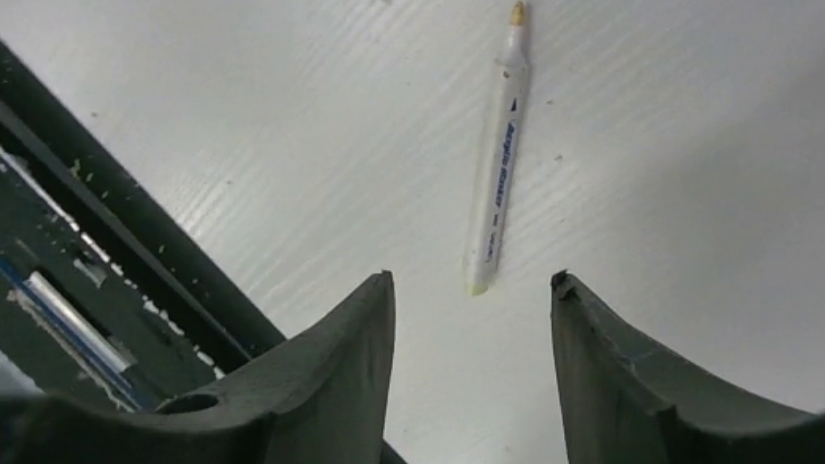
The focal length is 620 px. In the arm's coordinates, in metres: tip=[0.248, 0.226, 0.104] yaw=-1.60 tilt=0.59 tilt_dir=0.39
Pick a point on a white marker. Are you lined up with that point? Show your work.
White marker: at (499, 142)
Where the gripper would land: (537, 174)
Gap right in the image ≈ -0.012 m
Gap up in the image ≈ 0.014 m
Image right, in the arm's axes = (cos(yaw), sin(yaw)) = (cos(-1.60), sin(-1.60)) = (-0.029, -1.000)
Image up, in the arm's axes = (-sin(yaw), cos(yaw)) = (1.000, -0.029)
Move = gap right × image right + gap up × image up = -0.012 × (-0.029, -1.000) + 0.014 × (1.000, -0.029) = (0.014, 0.012) m
Target = tip + move = (0.248, 0.226) + (0.014, 0.012) = (0.262, 0.238) m
Length of the move = √(0.014² + 0.012²) = 0.018 m
Lined up (within 0.02 m)? 0.018 < 0.02, so yes
